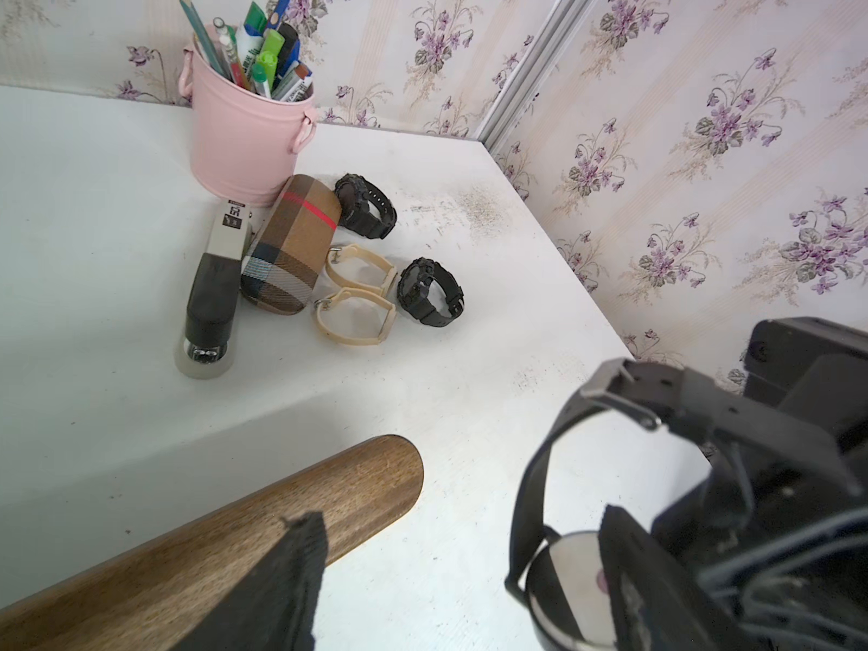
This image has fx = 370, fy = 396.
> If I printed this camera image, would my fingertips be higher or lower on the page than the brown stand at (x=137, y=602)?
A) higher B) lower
A) higher
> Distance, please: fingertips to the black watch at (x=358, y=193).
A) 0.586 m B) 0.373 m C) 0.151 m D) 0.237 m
B) 0.373 m
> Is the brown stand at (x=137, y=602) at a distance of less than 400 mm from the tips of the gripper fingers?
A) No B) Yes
B) Yes
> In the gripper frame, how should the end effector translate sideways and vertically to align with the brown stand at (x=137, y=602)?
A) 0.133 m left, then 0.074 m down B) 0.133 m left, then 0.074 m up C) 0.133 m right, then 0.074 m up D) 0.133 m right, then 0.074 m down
A) 0.133 m left, then 0.074 m down
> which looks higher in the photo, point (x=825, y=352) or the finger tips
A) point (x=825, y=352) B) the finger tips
A) point (x=825, y=352)
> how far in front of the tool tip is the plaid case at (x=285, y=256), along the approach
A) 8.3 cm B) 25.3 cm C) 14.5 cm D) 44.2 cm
B) 25.3 cm
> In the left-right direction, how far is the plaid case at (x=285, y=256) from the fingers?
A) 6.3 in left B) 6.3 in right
A) 6.3 in left
